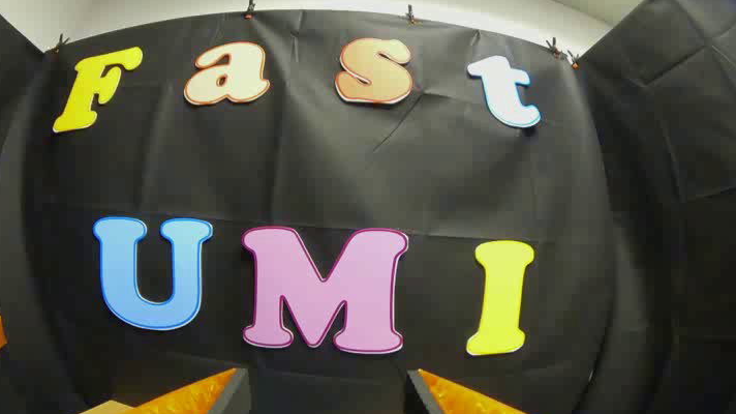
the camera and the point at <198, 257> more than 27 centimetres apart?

yes

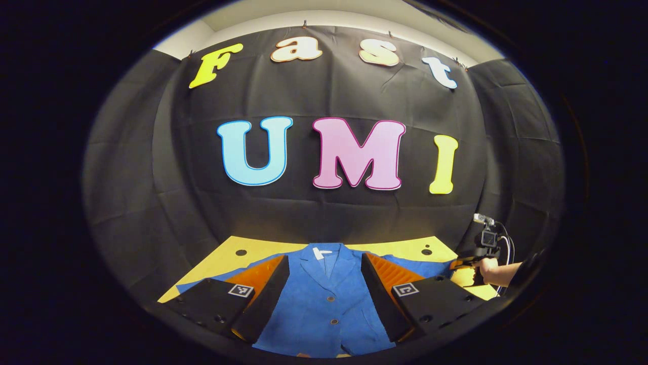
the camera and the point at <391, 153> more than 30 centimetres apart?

yes

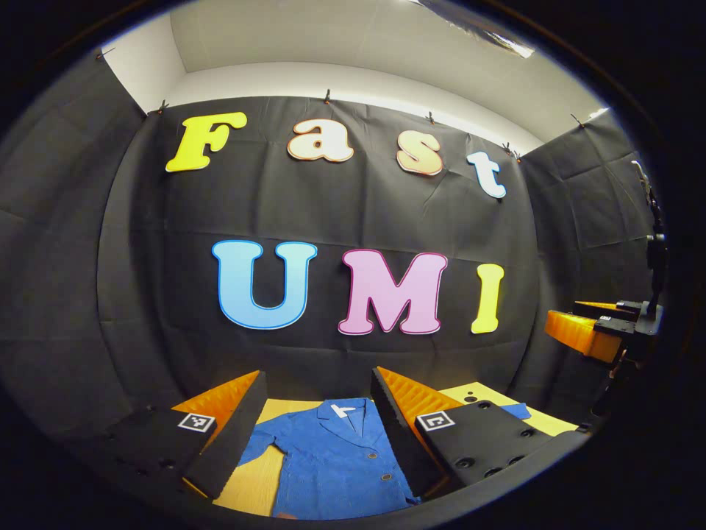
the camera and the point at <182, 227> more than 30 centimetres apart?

yes

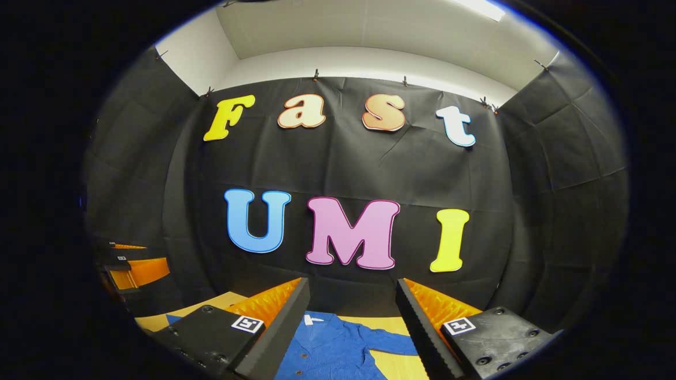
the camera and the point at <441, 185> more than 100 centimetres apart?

no

